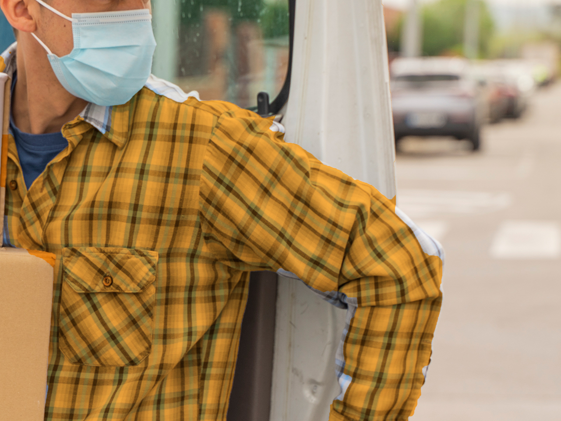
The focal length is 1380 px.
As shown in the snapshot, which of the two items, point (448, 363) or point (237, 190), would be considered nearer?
point (237, 190)

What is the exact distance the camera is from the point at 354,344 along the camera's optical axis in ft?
6.74

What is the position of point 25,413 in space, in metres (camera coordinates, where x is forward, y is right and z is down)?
(1.93, -0.36, 0.29)

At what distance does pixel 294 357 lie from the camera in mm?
2278

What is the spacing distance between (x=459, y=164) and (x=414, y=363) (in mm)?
21606

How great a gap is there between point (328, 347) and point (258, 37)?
1.92ft

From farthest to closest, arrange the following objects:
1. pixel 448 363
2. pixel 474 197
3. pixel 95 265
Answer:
pixel 474 197
pixel 448 363
pixel 95 265

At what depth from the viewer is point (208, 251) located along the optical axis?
2.07 m

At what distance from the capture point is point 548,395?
7363 mm

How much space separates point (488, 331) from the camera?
29.5 ft

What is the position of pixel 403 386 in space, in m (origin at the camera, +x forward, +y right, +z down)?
(2.05, 0.18, 0.26)

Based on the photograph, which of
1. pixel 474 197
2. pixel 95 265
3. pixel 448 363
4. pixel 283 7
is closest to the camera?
pixel 95 265

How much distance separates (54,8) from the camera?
2.08m

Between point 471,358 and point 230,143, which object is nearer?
point 230,143

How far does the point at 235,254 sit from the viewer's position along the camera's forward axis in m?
2.06

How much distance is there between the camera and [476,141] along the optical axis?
2617cm

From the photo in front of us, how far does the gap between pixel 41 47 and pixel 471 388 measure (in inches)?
224

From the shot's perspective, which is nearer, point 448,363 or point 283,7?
point 283,7

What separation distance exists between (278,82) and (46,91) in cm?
46

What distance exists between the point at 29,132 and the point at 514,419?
5.13m

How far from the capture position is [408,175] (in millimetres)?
20653

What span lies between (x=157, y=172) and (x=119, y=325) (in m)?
0.23

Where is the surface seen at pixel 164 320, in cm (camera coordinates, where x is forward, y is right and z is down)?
(203, -17, 16)
